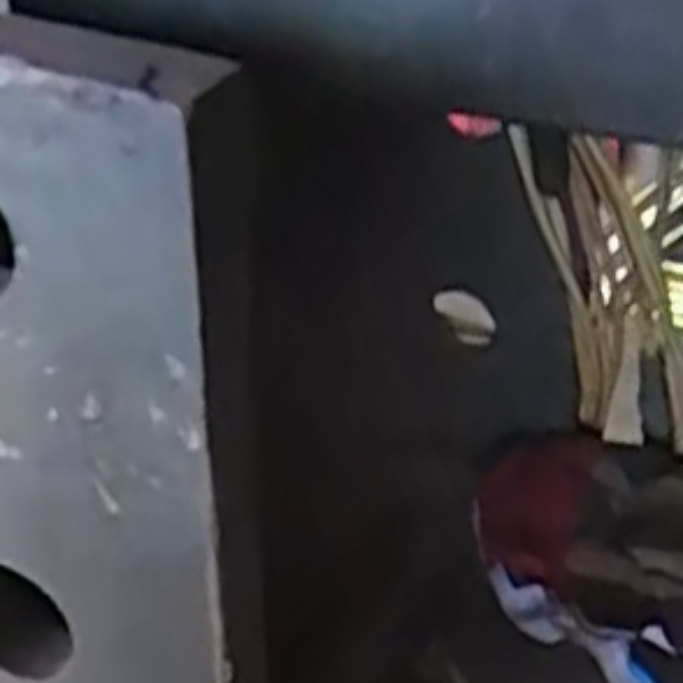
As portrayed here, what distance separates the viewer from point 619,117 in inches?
11.88

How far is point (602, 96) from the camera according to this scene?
11.90 inches

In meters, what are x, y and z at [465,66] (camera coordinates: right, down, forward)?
(0.026, -0.058, 0.310)

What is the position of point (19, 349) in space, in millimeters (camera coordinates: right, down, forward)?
(-60, 2, 280)

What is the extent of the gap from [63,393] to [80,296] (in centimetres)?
2.3

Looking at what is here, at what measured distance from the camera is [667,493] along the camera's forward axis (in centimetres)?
56.6

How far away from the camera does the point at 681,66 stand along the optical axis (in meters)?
0.289

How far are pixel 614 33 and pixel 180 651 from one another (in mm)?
150

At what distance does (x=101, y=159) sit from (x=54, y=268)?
0.026 meters

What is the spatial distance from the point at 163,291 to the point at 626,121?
0.347 feet

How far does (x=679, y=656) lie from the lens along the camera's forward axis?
490mm

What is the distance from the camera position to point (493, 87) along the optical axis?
311 mm

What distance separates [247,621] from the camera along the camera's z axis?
1.022 ft

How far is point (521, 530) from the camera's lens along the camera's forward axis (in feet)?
1.882

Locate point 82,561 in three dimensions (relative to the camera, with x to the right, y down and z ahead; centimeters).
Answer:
(-5.3, 4.5, 30.3)

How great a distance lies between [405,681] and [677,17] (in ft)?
1.411

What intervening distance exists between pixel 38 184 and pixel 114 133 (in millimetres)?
20

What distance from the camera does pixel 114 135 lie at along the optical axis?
0.815 feet
